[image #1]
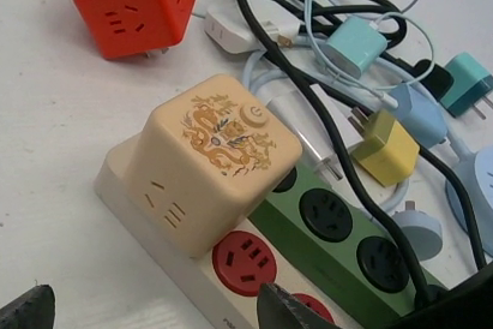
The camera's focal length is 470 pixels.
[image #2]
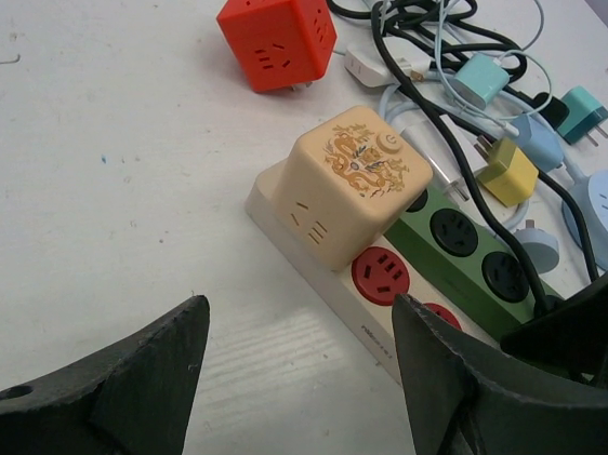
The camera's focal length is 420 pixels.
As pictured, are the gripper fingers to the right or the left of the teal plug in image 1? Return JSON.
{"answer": "left"}
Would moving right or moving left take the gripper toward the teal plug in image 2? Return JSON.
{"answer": "right"}
